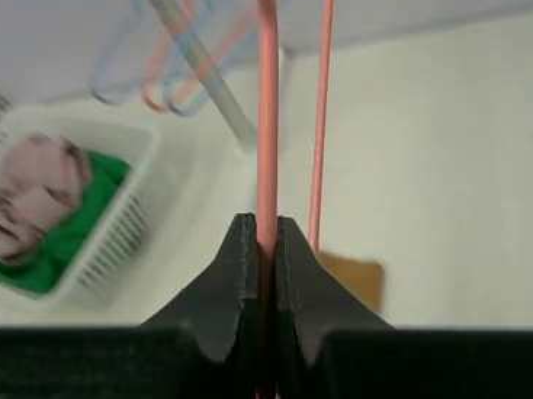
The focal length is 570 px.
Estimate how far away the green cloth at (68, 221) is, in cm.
71.9
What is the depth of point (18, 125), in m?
0.880
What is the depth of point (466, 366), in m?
0.032
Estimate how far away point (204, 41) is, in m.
0.861
